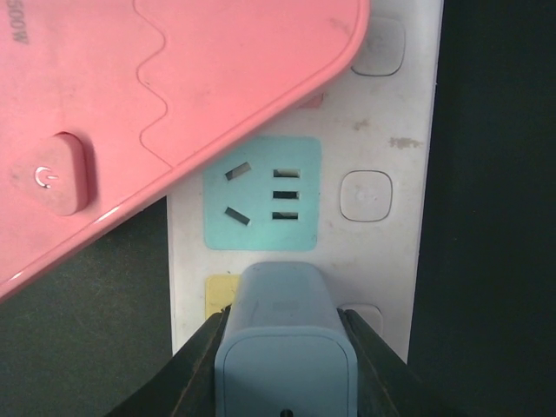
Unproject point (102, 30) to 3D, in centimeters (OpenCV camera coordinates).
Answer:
(-3.7, -3.9, 7.3)

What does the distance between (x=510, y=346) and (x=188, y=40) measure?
174mm

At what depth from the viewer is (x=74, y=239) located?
0.08m

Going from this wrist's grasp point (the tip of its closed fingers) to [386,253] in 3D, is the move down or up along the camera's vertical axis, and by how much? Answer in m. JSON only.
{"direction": "up", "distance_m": 0.019}

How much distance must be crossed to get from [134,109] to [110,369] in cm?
12.3

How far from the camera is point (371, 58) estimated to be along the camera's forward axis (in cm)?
10.3

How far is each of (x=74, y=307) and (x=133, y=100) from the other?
0.354 ft

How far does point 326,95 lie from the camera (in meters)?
0.10

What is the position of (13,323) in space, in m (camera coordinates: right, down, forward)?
(-0.111, 0.048, 0.143)

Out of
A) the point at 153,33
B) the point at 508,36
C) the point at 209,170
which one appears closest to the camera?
the point at 153,33

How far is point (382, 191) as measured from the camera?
0.11 meters

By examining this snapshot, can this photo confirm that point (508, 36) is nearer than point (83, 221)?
No

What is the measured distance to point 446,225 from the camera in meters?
0.14

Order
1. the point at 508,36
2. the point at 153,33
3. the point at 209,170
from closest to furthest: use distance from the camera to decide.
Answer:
the point at 153,33
the point at 209,170
the point at 508,36

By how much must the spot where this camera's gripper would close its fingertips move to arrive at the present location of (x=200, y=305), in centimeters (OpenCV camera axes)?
(-2.7, -0.2, 1.5)

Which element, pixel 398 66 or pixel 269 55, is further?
pixel 398 66

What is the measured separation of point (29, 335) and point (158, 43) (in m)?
0.14

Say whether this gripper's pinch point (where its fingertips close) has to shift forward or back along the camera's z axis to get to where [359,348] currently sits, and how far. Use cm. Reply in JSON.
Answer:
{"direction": "back", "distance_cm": 2.4}

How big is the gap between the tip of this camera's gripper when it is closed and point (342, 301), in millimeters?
25

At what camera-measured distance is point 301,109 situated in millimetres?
103

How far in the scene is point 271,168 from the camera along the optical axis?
10.4 cm

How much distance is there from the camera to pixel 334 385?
0.218 feet

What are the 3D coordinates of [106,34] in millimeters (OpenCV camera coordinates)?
(-36, -38, 73)

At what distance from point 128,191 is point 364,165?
69mm

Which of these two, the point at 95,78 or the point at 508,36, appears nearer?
the point at 95,78

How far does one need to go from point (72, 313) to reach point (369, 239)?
0.13m

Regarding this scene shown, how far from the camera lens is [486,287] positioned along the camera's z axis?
5.70 inches
